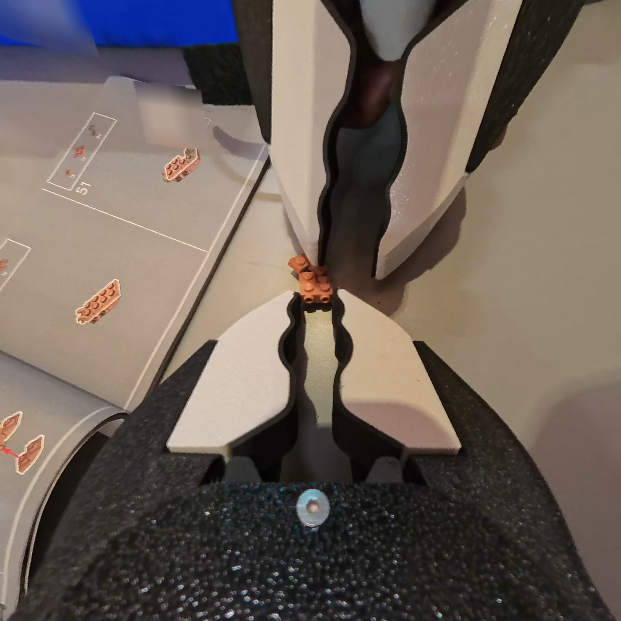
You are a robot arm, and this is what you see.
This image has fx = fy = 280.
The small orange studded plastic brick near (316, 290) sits 138 millimeters from the camera.
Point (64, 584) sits 43 millimeters from the camera.
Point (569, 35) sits 177 millimeters from the camera.
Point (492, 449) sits 61 millimeters from the camera.
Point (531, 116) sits 165 millimeters from the camera.
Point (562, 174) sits 155 millimeters from the camera.
